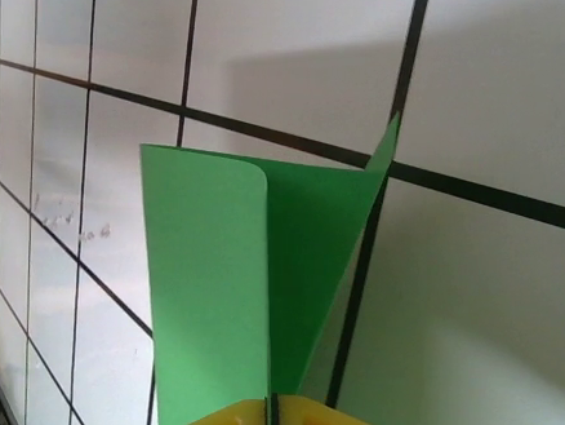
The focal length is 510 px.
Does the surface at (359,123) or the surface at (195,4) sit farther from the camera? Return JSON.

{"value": "surface at (195,4)"}

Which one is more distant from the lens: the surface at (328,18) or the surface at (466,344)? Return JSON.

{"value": "surface at (328,18)"}

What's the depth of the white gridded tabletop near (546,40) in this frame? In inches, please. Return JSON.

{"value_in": 3.9}

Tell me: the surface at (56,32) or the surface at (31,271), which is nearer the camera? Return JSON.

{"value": "surface at (56,32)"}

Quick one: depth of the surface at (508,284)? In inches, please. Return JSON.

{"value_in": 4.2}

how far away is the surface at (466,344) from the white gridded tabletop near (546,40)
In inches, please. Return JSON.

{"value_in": 2.5}

